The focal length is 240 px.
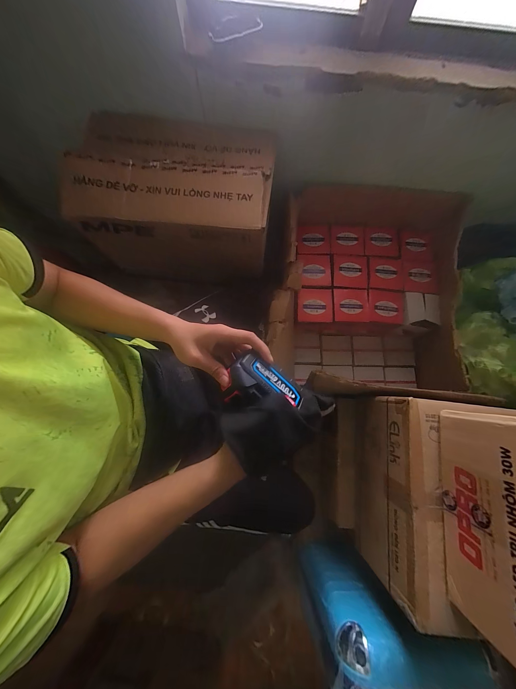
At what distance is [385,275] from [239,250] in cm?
54.2

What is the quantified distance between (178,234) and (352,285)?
1.896ft

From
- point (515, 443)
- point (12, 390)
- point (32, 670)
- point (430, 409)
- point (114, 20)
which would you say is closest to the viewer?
point (12, 390)

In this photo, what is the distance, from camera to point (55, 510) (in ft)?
0.76

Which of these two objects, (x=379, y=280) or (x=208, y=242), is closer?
(x=208, y=242)

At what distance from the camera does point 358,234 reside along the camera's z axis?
864 millimetres

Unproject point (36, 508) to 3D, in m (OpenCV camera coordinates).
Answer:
(-0.199, 0.147, 0.213)

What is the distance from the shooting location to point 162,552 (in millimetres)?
1082

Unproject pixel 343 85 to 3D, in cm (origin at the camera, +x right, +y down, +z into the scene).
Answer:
(18.6, -56.5, 51.9)

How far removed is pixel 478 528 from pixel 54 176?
59.86 inches

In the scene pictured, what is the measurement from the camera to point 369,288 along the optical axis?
2.712 feet

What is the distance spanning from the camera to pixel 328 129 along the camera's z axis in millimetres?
605

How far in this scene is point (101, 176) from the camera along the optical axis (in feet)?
1.81

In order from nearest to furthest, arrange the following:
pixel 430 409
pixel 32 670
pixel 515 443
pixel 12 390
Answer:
pixel 12 390, pixel 515 443, pixel 430 409, pixel 32 670

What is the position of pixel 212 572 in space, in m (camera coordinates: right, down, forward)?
(-0.192, 0.967, 1.010)

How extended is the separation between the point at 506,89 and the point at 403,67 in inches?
9.05

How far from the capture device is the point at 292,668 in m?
0.84

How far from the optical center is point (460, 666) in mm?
475

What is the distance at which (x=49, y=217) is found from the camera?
951mm

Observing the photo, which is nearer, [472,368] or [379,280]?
[472,368]

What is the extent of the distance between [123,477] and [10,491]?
0.590 ft

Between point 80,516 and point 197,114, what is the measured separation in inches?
36.31
